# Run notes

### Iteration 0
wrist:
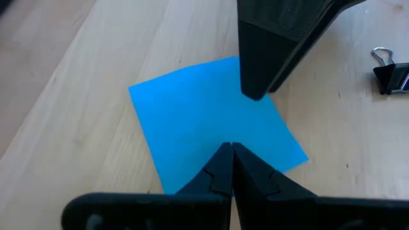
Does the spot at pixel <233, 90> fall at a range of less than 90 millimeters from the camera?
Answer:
no
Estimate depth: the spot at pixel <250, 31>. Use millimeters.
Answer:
97

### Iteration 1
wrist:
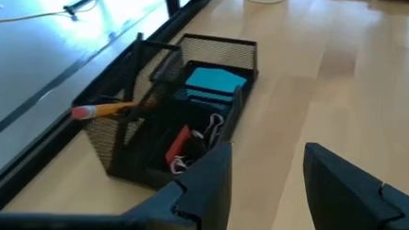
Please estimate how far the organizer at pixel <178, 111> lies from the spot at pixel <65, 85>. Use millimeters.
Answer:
1717
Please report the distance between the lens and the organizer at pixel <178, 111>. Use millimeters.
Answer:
341
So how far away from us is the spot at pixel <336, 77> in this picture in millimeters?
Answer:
401

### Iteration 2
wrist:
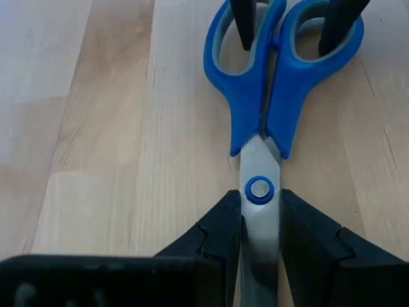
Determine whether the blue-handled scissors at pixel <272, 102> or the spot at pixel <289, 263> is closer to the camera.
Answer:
spot at pixel <289, 263>
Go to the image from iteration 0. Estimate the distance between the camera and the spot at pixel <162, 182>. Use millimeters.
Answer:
106
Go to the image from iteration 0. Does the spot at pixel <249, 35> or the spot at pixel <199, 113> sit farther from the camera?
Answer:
spot at pixel <199, 113>
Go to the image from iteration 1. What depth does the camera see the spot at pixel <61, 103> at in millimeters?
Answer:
1741
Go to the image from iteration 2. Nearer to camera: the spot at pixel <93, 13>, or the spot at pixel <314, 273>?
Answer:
spot at pixel <314, 273>
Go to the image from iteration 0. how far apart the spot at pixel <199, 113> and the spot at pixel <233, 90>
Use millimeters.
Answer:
26
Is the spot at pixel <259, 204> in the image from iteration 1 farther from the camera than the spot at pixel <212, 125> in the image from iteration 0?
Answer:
yes
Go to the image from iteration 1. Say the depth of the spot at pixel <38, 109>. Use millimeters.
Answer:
1726
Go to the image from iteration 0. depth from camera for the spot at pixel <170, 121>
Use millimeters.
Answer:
115
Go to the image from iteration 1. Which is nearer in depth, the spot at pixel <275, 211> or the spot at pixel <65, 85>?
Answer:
spot at pixel <275, 211>
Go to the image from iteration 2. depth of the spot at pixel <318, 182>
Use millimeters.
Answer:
108
